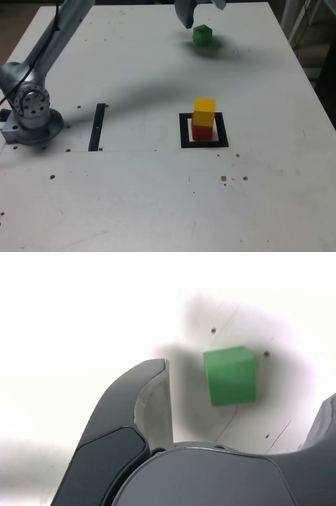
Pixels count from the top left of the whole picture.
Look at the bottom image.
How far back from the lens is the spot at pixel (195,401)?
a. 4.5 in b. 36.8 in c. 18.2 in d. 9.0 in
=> d. 9.0 in
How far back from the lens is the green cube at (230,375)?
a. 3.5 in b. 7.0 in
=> b. 7.0 in
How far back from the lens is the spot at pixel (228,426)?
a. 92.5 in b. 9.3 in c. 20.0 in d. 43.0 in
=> b. 9.3 in
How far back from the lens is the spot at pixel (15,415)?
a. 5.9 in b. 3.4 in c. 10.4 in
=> c. 10.4 in
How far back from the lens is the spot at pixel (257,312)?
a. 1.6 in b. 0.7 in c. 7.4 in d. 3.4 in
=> c. 7.4 in
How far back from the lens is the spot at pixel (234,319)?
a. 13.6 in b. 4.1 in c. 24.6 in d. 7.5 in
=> d. 7.5 in
